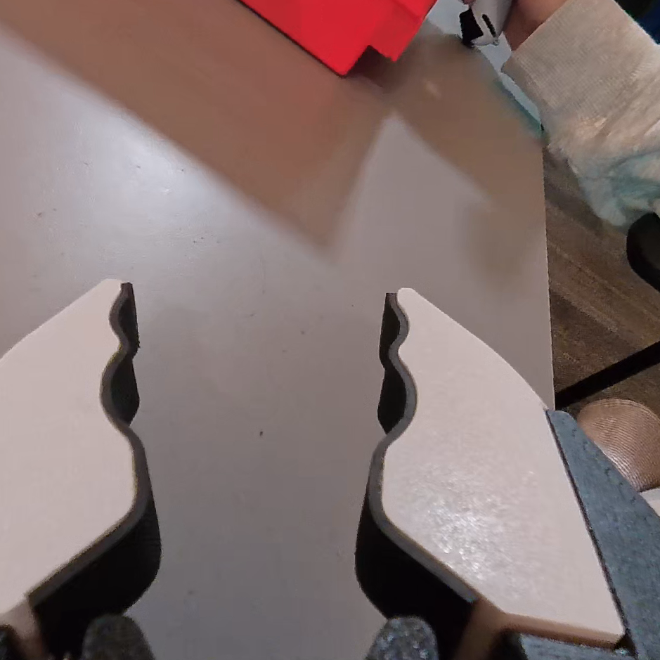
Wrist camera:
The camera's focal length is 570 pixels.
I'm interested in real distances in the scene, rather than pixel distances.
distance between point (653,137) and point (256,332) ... 35.4 cm.
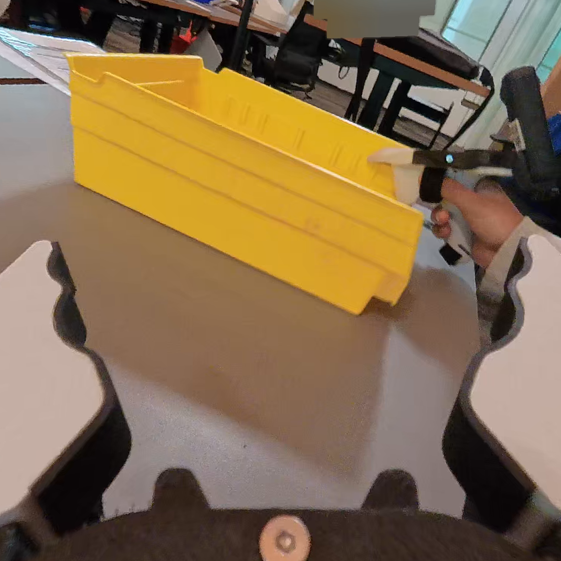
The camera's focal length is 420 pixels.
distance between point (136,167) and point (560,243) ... 42.0 cm.
